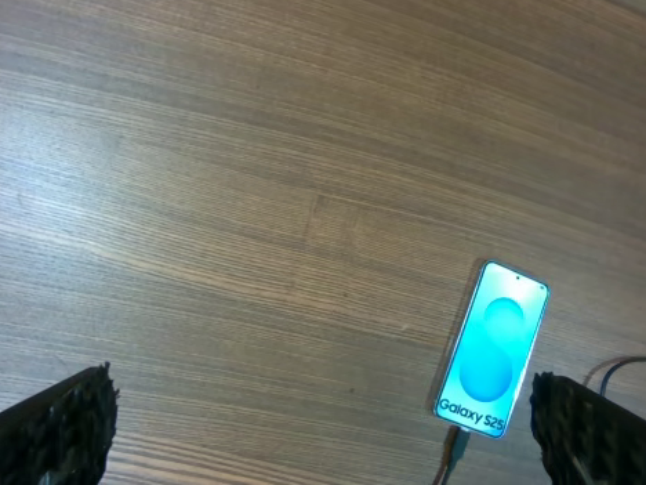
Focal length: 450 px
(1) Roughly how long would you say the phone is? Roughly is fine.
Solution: 15 cm
